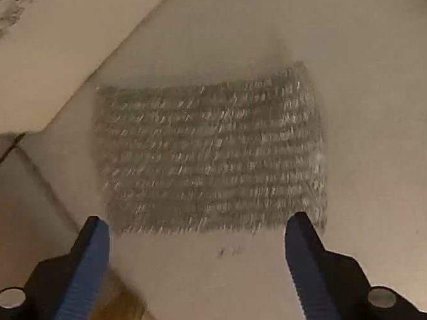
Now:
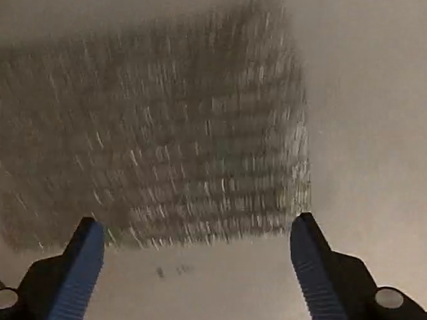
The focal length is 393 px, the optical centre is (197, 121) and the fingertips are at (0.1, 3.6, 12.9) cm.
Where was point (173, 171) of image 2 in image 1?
[235, 180]
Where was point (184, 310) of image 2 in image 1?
[237, 280]
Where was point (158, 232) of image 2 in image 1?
[223, 221]
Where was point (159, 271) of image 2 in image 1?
[222, 250]
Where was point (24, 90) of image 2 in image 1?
[135, 122]
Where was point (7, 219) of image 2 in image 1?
[115, 211]
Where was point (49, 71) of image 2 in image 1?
[153, 110]
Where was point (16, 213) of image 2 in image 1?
[123, 207]
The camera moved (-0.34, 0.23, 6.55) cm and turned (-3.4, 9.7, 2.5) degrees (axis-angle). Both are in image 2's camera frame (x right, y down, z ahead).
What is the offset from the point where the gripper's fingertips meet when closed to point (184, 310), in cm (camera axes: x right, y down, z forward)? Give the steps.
Match in image 1: (237, 280)
Lens distortion: large, but it has little effect on this depth
With the camera's turn undone = (237, 280) rotated by (3.4, -9.7, -2.5) degrees = (176, 252)
Disparity in y = 252 − 310 = -58 px
Pixels from centre = 252 − 121 = 131 px
Depth = (focal length × move down − pixels from centre × move ahead) / disparity = (393 × 0.23 − 131 × 6.55) / (-58) = (90.39 − 858.05) / (-58) = -767.66 / (-58) = 13.2 cm
Right of the camera ≈ -0.5 cm
Down from the camera ≈ 7.0 cm
From the fingertips = (right, down, depth) − fingertips = (-0.5, 7.0, 13.2) − (0.1, 3.6, 12.9) = (-0.6, 3.4, 0.3) cm
Between the fingers? no
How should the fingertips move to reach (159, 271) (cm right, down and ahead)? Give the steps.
Match in image 1: (222, 250)
Lens distortion: small
With the camera's turn undone = (222, 250) rotated by (3.4, -9.7, -2.5) degrees = (160, 225)
Disparity in y = 225 − 271 = -46 px
Pixels from centre = 225 − 121 = 104 px
Depth = (focal length × move down − pixels from centre × move ahead) / disparity = (393 × 0.23 − 104 × 6.55) / (-46) = (90.39 − 681.2) / (-46) = -590.81 / (-46) = 12.8 cm
Right of the camera ≈ -1.3 cm
Down from the camera ≈ 5.2 cm
From the fingertips = (right, down, depth) − fingertips = (-1.3, 5.2, 12.8) − (0.1, 3.6, 12.9) = (-1.4, 1.6, -0.1) cm
Between the fingers? maybe
